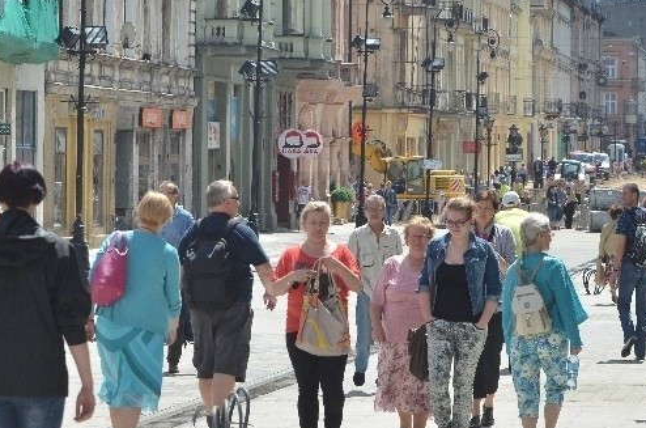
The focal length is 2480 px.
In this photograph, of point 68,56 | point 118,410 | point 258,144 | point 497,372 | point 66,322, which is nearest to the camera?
point 66,322

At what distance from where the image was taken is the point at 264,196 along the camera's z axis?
7118 cm

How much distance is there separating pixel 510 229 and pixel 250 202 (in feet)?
159

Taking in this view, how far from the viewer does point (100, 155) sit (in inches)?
2155

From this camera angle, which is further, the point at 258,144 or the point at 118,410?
the point at 258,144

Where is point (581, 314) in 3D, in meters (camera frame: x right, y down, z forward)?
(1.58, 0.62, 15.25)

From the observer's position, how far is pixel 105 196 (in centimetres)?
5498

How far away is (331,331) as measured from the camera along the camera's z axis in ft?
50.6

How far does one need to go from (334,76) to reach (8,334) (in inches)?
2764

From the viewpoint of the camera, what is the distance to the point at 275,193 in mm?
73376

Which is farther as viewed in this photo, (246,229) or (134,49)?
(134,49)

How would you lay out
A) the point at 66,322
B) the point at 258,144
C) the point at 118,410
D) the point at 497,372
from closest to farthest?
the point at 66,322
the point at 118,410
the point at 497,372
the point at 258,144

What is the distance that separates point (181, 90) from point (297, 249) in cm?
4652

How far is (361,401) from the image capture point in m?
20.0

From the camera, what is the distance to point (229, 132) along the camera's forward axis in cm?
6773

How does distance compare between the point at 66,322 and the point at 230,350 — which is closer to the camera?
the point at 66,322

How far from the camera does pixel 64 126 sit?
5222cm

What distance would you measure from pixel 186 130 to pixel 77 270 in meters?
53.7

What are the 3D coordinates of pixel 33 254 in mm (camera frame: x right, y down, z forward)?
(-1124, 157, 9586)

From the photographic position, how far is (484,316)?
50.3 feet

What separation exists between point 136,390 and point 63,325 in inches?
193

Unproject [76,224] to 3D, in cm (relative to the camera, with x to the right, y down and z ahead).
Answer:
(-421, 18, 4226)

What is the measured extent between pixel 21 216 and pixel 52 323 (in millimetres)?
444
